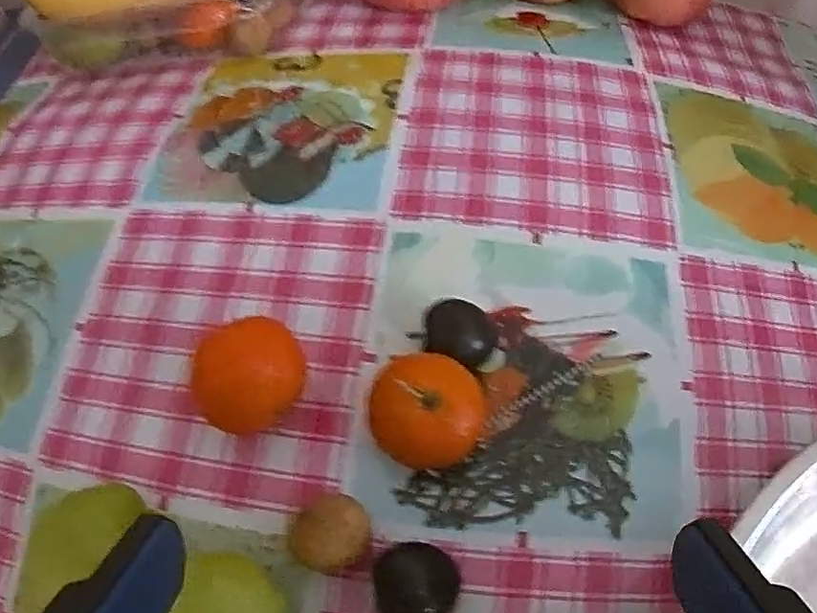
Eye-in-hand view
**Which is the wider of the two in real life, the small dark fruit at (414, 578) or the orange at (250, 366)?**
the orange

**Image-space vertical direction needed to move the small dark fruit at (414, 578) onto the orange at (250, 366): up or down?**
up

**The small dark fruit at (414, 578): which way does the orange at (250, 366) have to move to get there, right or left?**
right

